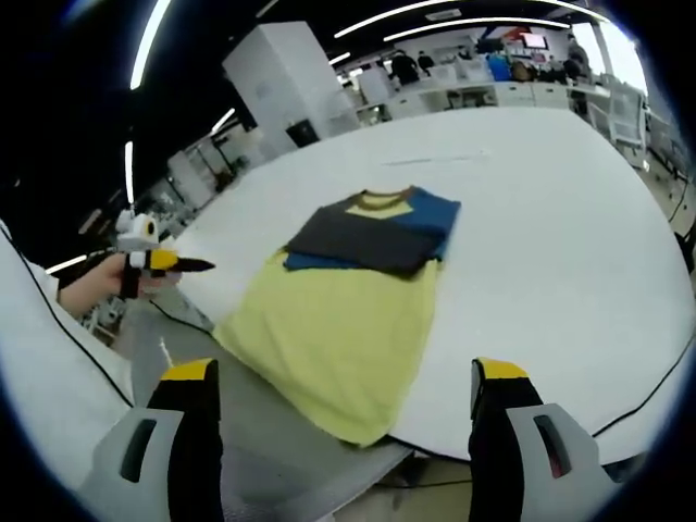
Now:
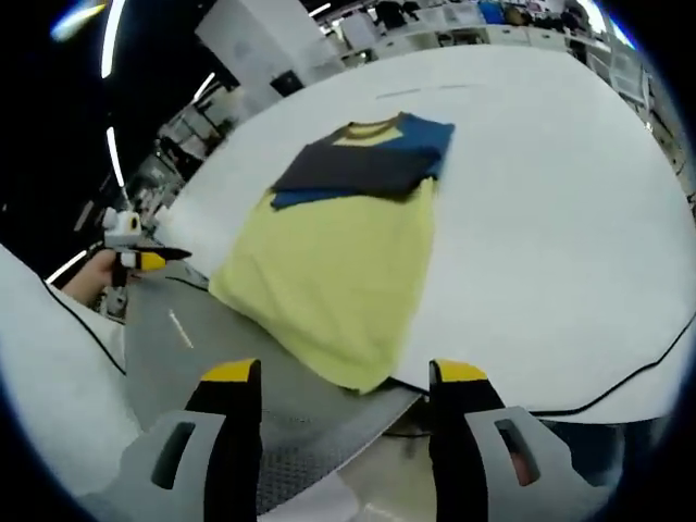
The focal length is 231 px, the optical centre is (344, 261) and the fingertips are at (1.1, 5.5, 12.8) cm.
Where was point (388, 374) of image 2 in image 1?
[385, 432]
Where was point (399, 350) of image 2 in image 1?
[396, 412]
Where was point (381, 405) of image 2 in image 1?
[376, 459]
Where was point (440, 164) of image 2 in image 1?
[445, 245]
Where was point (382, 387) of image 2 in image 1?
[379, 443]
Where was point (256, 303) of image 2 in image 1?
[263, 359]
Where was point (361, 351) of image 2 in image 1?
[361, 411]
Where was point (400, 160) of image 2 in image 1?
[408, 238]
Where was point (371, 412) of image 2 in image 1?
[367, 465]
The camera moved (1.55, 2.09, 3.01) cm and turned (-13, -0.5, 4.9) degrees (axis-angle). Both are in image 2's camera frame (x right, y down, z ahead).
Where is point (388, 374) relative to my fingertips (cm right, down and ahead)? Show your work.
Same point in image 1: (385, 432)
Lens distortion: too large to triangulate
Depth ≈ 16.9 cm
Right of the camera ≈ 3.6 cm
Down from the camera ≈ 9.2 cm
Offset = (right, down, depth) - fingertips = (3.6, 9.2, 16.9) - (1.1, 5.5, 12.8) = (2.5, 3.7, 4.1) cm
Between the fingers? no
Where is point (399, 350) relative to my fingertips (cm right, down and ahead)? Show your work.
Same point in image 1: (396, 412)
Lens distortion: too large to triangulate
Depth ≈ 17.8 cm
Right of the camera ≈ 4.6 cm
Down from the camera ≈ 7.4 cm
Offset = (right, down, depth) - fingertips = (4.6, 7.4, 17.8) - (1.1, 5.5, 12.8) = (3.5, 1.9, 5.0) cm
Between the fingers? no
